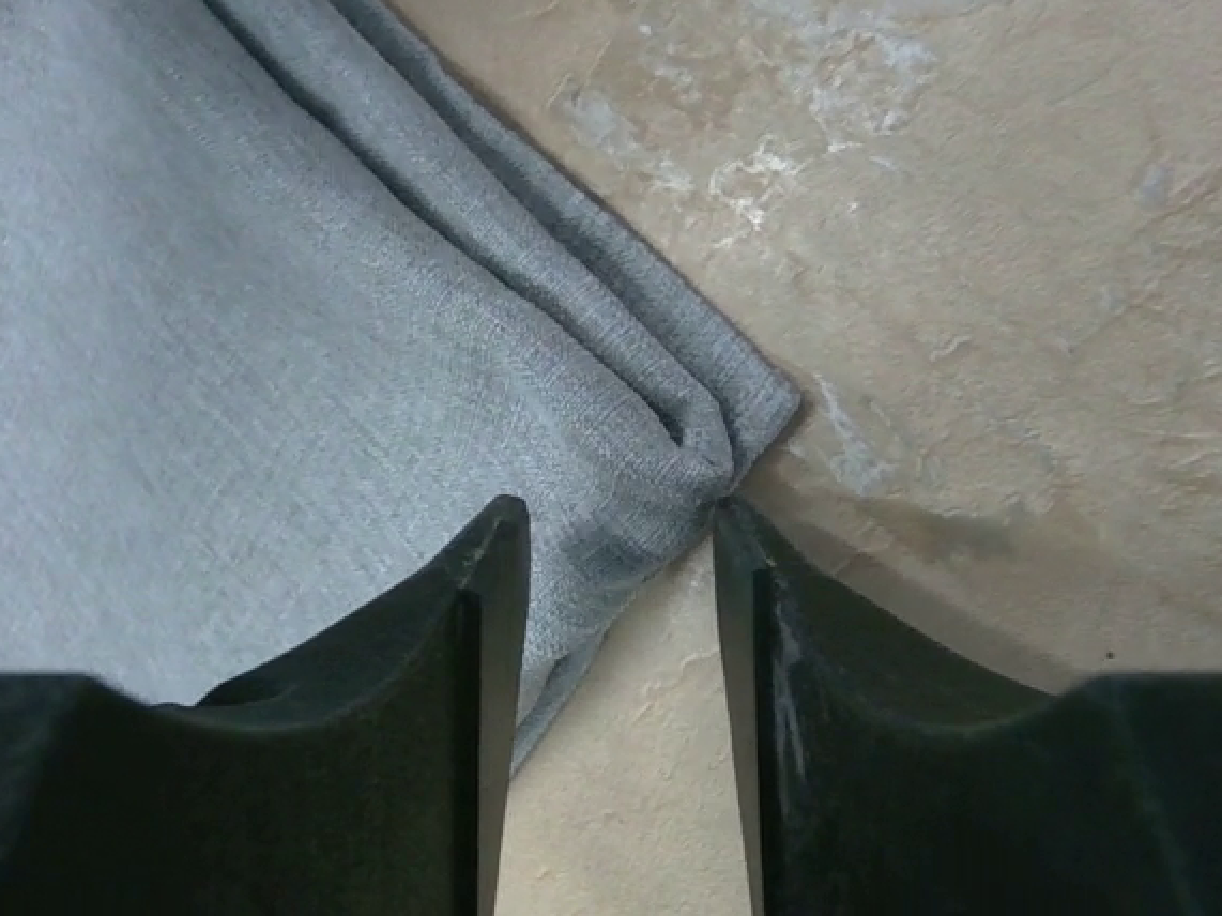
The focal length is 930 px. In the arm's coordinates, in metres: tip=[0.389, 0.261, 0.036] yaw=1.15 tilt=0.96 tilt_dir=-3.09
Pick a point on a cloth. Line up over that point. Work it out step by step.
Cloth: at (281, 322)
Spot straight below the gripper: (652, 503)
Error right in the image ≈ -0.098 m
Error up in the image ≈ 0.032 m
Image right, in the arm's axes = (cos(yaw), sin(yaw)) = (cos(1.15), sin(1.15)) = (0.408, 0.913)
Image up, in the arm's axes = (-sin(yaw), cos(yaw)) = (-0.913, 0.408)
Move = error right × image right + error up × image up = -0.098 × (0.408, 0.913) + 0.032 × (-0.913, 0.408) = (-0.069, -0.076) m
New position = tip + move = (0.389, 0.261) + (-0.069, -0.076) = (0.320, 0.185) m
Distance to move = √((-0.069)² + (-0.076)²) = 0.103 m
Lined up to begin with (within 0.02 m)? 0.103 ≥ 0.02, so no
